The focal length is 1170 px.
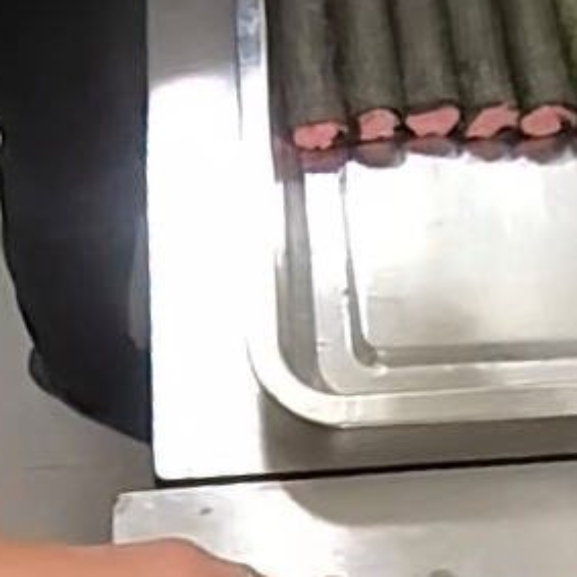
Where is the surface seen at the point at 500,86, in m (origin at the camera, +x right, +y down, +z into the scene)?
(0.105, -0.100, 0.581)

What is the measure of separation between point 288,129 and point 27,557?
259mm

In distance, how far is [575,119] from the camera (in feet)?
1.918

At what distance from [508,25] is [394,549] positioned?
10.56 inches

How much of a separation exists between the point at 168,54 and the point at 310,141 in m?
0.098

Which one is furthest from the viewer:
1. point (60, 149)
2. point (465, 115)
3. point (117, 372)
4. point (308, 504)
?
point (117, 372)

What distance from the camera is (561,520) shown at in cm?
50.9

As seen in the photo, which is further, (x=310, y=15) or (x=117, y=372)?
(x=117, y=372)

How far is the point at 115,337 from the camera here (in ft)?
3.880

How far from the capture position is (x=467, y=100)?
580mm

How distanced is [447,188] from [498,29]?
3.84 inches

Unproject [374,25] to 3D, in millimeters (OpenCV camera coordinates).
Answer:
(44, -135, 597)

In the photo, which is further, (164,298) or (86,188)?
(86,188)

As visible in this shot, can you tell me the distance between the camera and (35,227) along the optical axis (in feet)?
3.409

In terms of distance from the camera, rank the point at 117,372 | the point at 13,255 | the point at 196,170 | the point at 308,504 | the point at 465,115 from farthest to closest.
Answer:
1. the point at 117,372
2. the point at 13,255
3. the point at 196,170
4. the point at 465,115
5. the point at 308,504

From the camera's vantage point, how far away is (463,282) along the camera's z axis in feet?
2.168

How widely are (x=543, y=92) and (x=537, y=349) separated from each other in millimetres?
128

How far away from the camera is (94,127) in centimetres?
90.6

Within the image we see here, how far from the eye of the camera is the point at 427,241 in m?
0.654

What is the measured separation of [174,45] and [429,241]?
17.8cm

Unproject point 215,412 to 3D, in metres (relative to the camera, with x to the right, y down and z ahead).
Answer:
(-0.047, 0.079, 0.749)

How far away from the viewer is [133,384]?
1256mm

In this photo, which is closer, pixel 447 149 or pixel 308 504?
pixel 308 504
